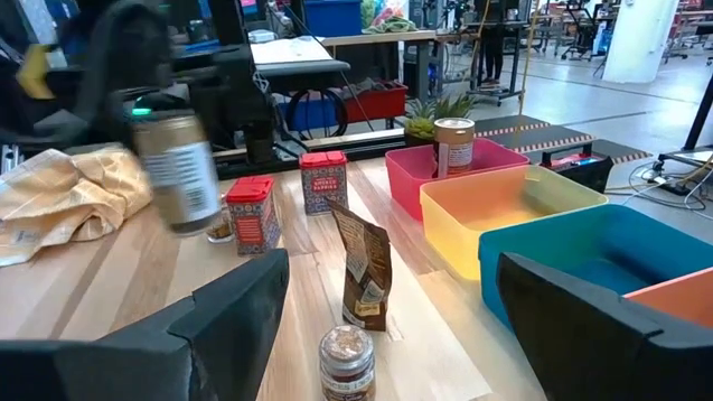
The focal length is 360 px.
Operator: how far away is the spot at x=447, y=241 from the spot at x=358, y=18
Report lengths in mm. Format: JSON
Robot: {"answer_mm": 2964}
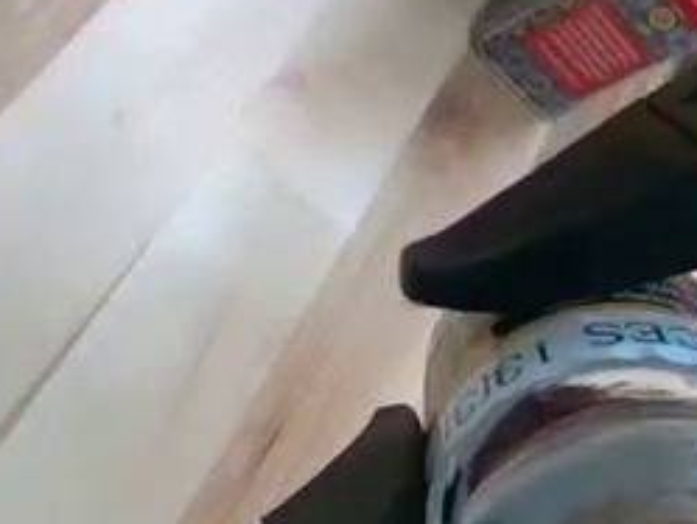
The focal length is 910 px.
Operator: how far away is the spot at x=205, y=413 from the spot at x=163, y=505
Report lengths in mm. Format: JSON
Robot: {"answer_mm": 26}
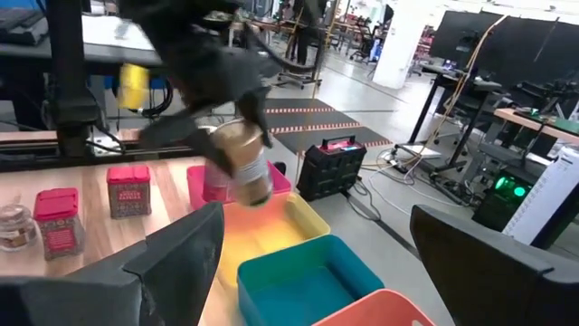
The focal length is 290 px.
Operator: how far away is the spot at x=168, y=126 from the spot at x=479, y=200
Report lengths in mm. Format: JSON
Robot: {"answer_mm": 3457}
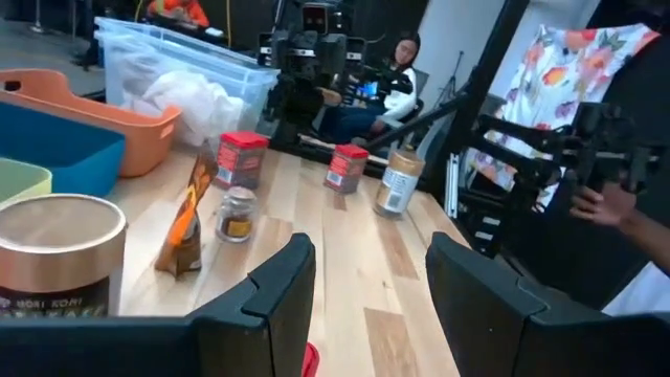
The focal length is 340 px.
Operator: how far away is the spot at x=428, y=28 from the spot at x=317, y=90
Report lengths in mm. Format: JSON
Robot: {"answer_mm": 3544}
